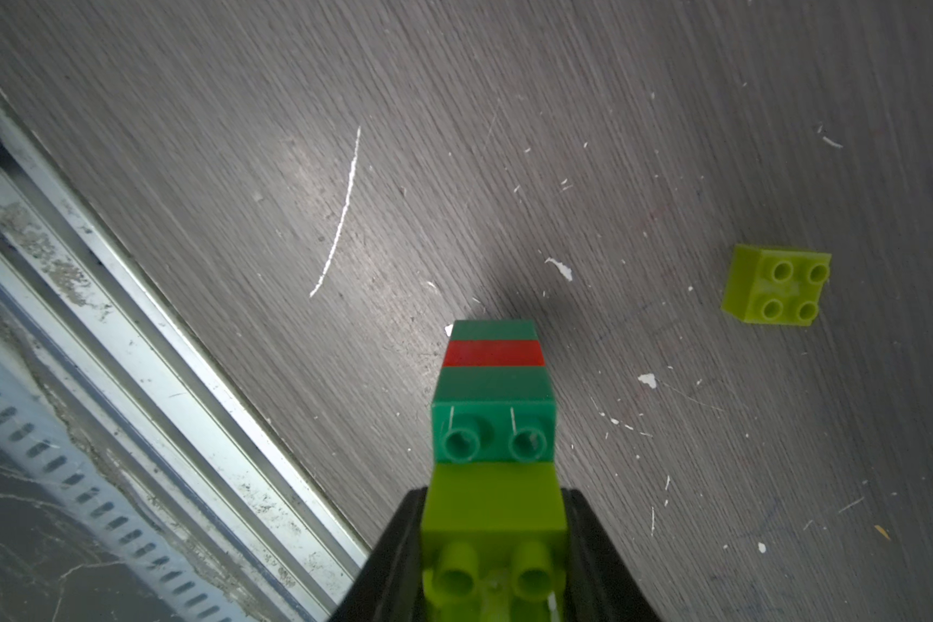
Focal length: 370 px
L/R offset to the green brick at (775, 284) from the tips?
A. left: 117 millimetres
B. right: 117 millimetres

B.

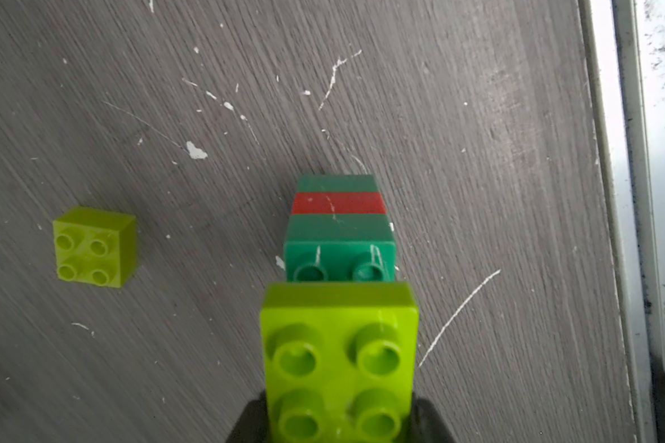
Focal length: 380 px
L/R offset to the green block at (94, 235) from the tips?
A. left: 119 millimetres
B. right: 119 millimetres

A.

